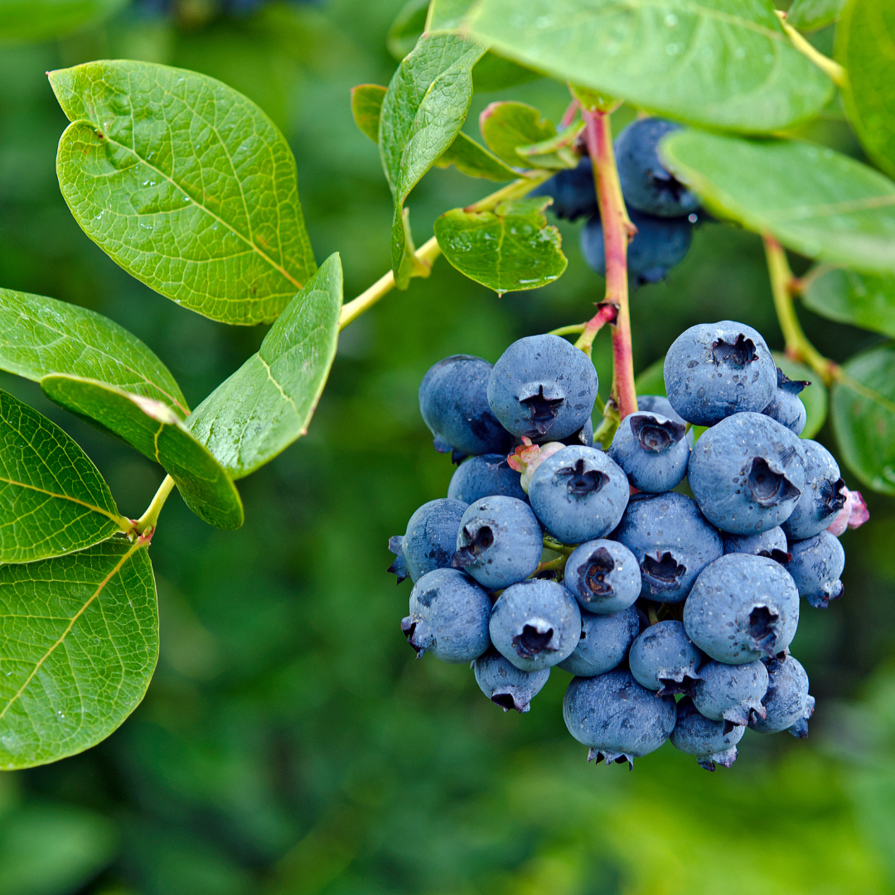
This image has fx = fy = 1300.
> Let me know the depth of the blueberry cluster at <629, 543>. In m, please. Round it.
0.17
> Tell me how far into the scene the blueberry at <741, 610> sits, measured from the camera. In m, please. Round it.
0.16
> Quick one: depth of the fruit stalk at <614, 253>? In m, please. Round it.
0.19
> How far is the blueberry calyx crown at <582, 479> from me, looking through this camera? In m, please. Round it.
0.17
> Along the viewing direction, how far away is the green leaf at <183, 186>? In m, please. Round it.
0.19
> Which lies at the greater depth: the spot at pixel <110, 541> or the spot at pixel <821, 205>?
spot at pixel <110, 541>
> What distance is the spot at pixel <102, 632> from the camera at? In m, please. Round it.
0.19
